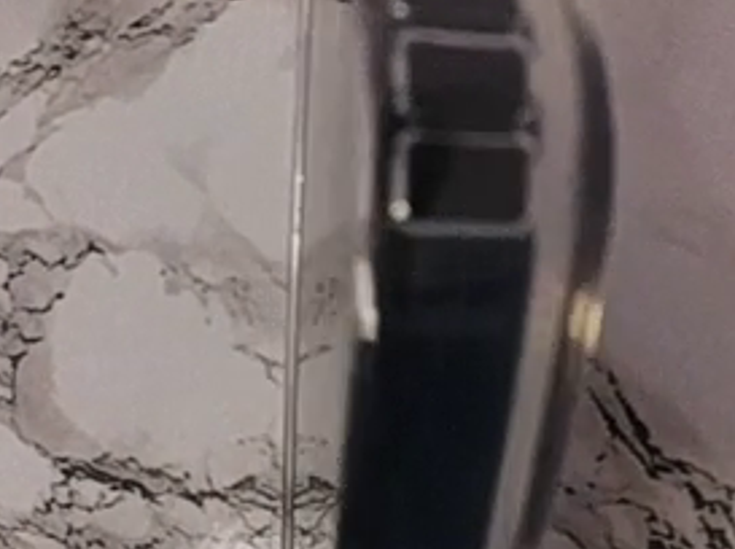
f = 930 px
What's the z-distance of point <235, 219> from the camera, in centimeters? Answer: 16.9
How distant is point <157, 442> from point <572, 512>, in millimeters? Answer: 87
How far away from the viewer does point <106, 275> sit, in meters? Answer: 0.189
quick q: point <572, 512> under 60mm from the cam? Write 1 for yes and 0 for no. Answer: 0
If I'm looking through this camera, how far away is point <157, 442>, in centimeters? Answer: 18.3
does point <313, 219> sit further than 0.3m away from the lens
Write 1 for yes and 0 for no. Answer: 0
